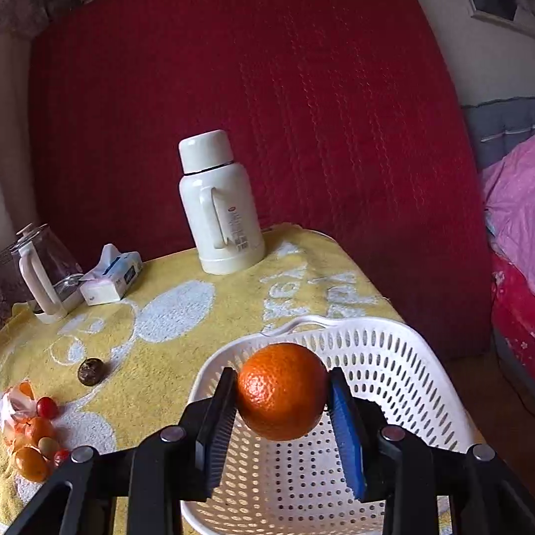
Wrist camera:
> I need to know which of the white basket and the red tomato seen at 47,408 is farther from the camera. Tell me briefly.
Farther: the red tomato
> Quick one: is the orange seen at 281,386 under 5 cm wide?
Yes
